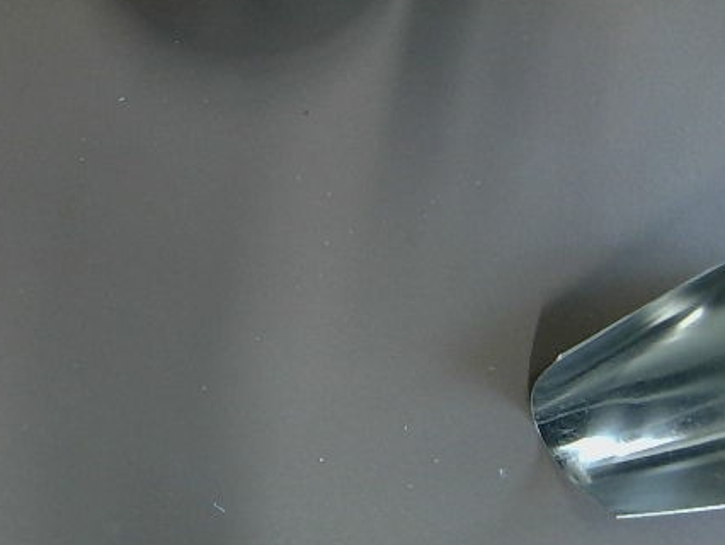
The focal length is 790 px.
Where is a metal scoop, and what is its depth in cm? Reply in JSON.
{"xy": [688, 399], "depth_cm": 31.8}
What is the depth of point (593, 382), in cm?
32.6
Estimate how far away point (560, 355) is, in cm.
33.7
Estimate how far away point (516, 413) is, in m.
0.339
